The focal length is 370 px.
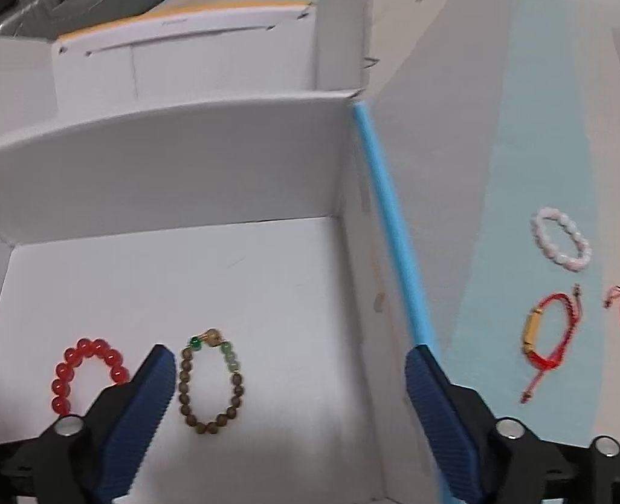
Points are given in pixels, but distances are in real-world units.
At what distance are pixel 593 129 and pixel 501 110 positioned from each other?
0.594ft

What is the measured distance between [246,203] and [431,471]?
0.226 m

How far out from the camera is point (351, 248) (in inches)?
10.57

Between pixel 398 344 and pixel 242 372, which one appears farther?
pixel 242 372

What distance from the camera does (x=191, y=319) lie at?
0.849 ft

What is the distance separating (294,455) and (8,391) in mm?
239

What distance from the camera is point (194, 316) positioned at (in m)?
0.260

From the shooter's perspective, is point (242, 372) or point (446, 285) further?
point (446, 285)

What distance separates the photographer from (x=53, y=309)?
0.840 feet

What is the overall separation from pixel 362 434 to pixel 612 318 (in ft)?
0.842

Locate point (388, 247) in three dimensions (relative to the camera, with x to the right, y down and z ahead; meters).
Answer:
(0.036, -0.002, 0.166)

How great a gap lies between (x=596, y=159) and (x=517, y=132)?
134 mm

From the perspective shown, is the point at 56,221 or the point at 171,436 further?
the point at 56,221

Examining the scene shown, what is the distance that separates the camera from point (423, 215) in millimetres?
315

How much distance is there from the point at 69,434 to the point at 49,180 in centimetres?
24.1

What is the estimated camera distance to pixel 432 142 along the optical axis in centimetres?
37.3

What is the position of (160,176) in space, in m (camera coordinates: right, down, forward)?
(-0.107, -0.055, 0.249)

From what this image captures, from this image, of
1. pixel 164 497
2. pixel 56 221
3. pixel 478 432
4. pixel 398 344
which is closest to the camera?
pixel 478 432

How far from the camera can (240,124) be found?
22.2cm

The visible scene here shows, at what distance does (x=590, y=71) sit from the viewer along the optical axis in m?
0.526

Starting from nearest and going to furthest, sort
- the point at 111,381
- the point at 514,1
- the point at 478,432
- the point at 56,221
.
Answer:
the point at 478,432 < the point at 111,381 < the point at 56,221 < the point at 514,1

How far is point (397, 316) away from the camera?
6.37 inches

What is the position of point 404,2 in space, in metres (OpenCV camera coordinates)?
(0.195, -0.500, 0.611)
